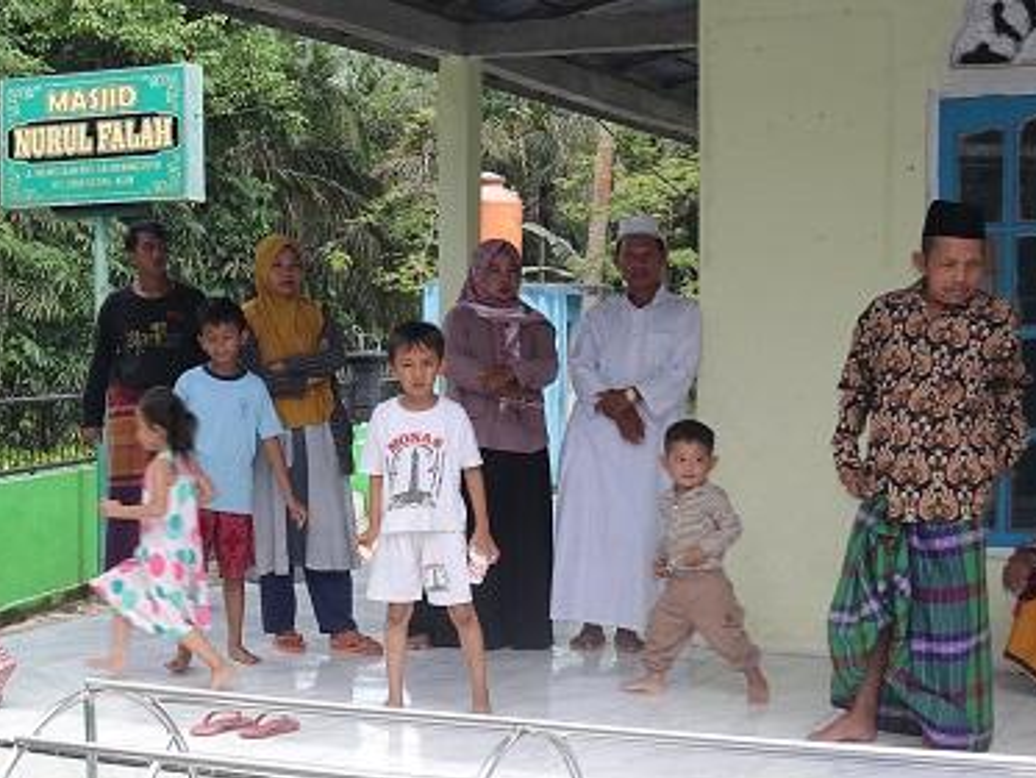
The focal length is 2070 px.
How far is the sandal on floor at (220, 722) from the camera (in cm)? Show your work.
Edge pixels: (192, 725), (256, 719)
True size ≈ 21.3 cm
Size in the image = √((256 − 192)² + (725 − 719)²) = 64 px
Distance from the camera = focal length × true size / size in the image = 2070 × 21.3 / 64 = 688.9 cm
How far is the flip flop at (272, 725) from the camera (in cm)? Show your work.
Edge pixels: (237, 732), (299, 721)
True size ≈ 20.8 cm
Size in the image = √((299 − 237)² + (732 − 721)²) = 63 px
Distance from the camera = focal length × true size / size in the image = 2070 × 20.8 / 63 = 683.4 cm
